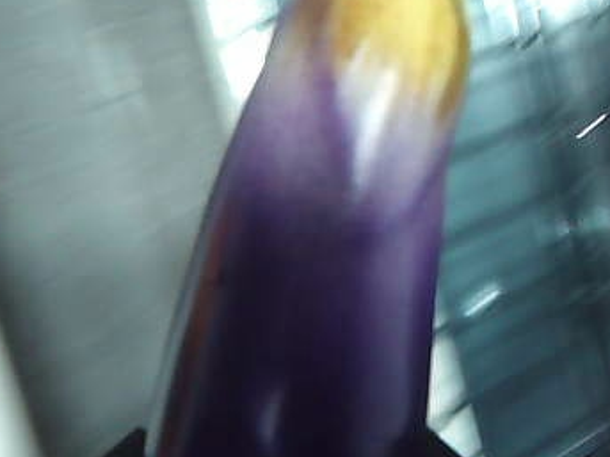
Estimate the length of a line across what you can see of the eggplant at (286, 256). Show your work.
Real size ~ 2.9 cm
Opposite edges: (197, 247), (435, 273)
Size in the image = sqrt((435 - 197)**2 + (273 - 247)**2) = 239 px
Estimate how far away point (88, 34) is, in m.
0.255
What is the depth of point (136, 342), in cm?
26.0
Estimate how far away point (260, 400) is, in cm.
8.5
